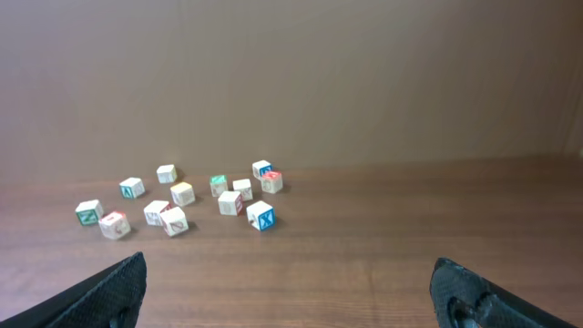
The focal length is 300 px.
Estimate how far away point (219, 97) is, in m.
0.60
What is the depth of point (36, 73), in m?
0.59
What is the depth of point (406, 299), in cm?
31.7
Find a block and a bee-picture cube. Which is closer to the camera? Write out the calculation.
Block: at (260, 210), depth ≈ 44.9 cm
Bee-picture cube: at (230, 199), depth ≈ 49.4 cm
Comparison: 44.9 < 49.4
Answer: block
